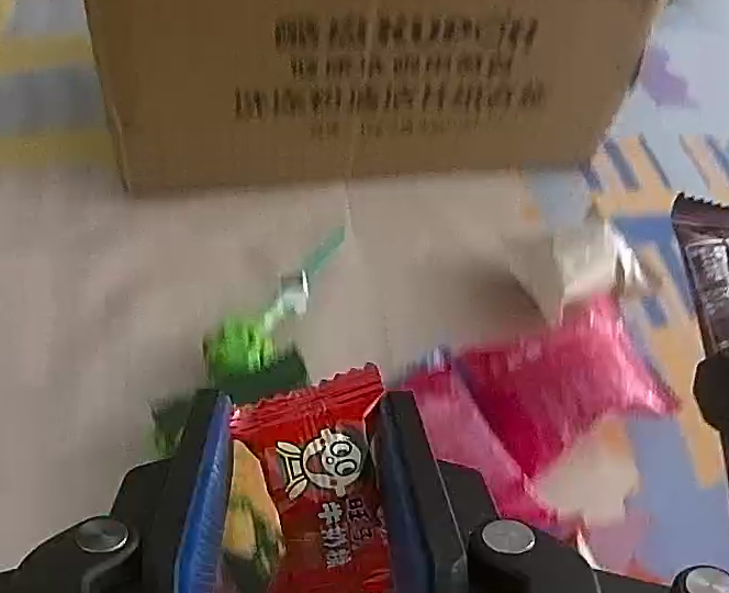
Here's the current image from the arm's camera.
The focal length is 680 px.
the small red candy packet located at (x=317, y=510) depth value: 11.3 cm
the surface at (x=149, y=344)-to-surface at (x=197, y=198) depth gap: 4.2 cm
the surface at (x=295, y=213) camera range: 29.2 cm
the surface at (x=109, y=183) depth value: 29.1 cm
